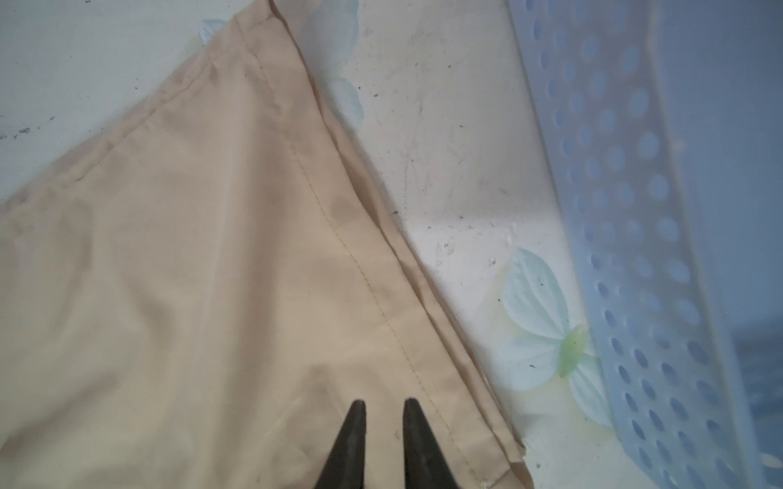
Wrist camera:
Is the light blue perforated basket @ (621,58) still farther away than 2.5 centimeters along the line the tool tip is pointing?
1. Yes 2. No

1

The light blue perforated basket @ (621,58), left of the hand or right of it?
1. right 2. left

1

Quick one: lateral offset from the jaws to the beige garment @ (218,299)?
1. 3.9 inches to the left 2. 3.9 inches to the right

1

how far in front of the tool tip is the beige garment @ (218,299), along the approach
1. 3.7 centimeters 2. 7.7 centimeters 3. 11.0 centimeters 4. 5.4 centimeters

2

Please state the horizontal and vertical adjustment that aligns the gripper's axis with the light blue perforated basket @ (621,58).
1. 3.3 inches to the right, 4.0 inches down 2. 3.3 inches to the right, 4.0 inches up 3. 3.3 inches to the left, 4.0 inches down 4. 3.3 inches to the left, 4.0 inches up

2

